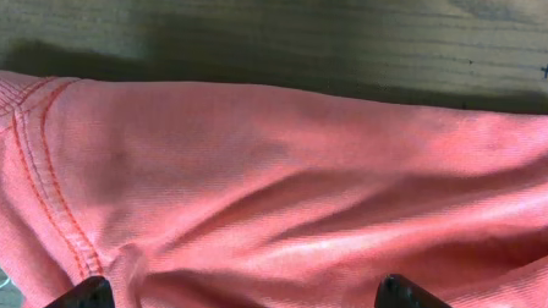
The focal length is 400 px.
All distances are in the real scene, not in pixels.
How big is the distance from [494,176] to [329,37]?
0.085 metres

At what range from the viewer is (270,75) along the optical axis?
0.155 metres

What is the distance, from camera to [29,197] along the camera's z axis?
13.2cm

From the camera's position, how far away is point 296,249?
0.150 metres

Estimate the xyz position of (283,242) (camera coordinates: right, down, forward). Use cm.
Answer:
(0.3, 3.3, 14.8)

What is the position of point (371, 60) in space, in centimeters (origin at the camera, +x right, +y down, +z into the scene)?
(3.8, -3.7, 16.0)

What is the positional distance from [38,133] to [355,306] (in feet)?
0.428

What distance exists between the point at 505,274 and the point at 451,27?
0.100 m

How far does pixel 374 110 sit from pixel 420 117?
18 millimetres

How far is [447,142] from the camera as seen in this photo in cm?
15.8

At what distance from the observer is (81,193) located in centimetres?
13.4

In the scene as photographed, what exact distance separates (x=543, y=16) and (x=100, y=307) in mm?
191

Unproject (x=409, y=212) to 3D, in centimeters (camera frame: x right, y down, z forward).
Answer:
(5.1, 2.2, 15.6)

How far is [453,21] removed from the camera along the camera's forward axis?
6.39 inches

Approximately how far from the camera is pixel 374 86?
0.161 meters

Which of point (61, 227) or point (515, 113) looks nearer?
point (61, 227)

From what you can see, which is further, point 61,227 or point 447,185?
point 447,185

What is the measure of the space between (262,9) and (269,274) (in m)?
0.101

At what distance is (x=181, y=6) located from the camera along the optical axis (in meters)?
0.147

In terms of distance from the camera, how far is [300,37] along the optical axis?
0.155m
